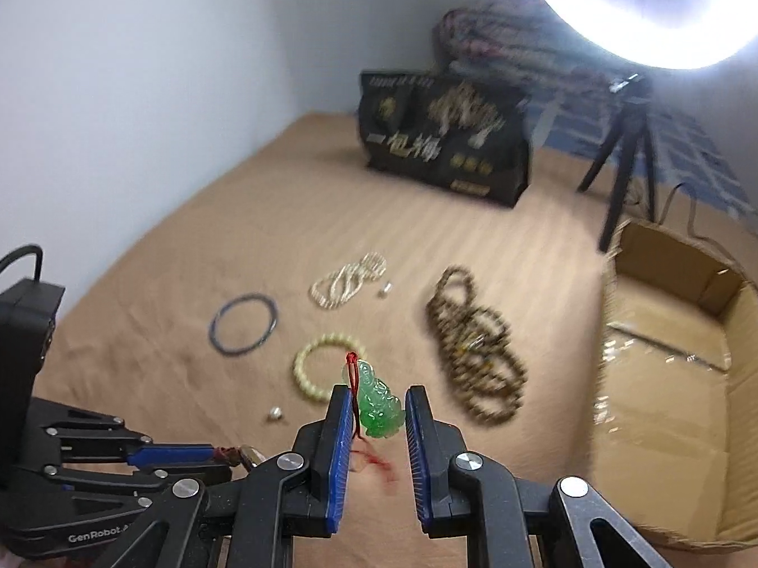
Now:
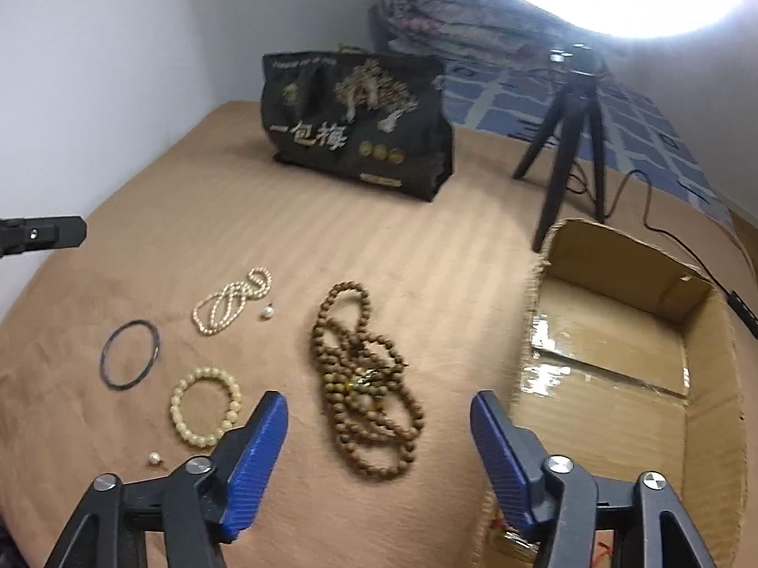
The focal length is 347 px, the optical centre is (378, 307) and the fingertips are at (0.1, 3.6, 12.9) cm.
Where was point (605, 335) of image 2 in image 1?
[662, 318]
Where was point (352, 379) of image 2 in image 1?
[466, 342]
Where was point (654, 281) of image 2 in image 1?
[698, 278]
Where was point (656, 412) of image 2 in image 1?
[704, 381]
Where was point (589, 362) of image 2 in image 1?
[651, 338]
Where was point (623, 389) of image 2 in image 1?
[678, 361]
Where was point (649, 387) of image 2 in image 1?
[697, 362]
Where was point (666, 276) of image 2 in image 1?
[707, 271]
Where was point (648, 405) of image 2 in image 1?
[698, 375]
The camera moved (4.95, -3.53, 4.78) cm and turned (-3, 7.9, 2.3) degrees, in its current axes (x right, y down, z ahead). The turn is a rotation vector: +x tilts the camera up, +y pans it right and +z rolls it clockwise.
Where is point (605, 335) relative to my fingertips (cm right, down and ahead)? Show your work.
Same point in image 1: (662, 318)
Lens distortion: too large to triangulate
Depth by eye ≈ 23.0 cm
Right of the camera ≈ 17.8 cm
Down from the camera ≈ 2.2 cm
Offset = (right, down, depth) - fingertips = (17.8, 2.2, 23.0) - (0.1, 3.6, 12.9) = (17.7, -1.4, 10.1) cm
Between the fingers? no
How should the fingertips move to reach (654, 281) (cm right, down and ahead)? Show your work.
Same point in image 1: (698, 278)
Lens distortion: too large to triangulate
Depth by eye ≈ 22.1 cm
Right of the camera ≈ 23.0 cm
Down from the camera ≈ -2.1 cm
Offset = (right, down, depth) - fingertips = (23.0, -2.1, 22.1) - (0.1, 3.6, 12.9) = (22.9, -5.7, 9.2) cm
Between the fingers? no
